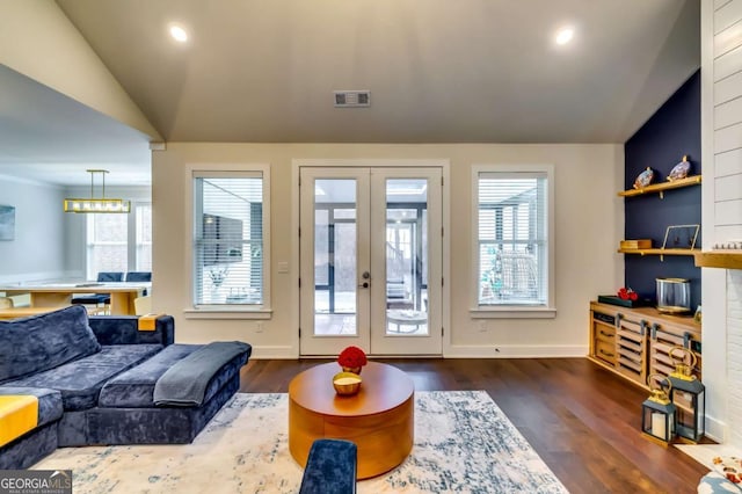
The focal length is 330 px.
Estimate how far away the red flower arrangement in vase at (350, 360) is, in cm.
229.5
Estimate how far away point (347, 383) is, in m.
2.102
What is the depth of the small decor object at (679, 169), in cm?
317.8
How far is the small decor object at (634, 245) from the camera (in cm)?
366.2
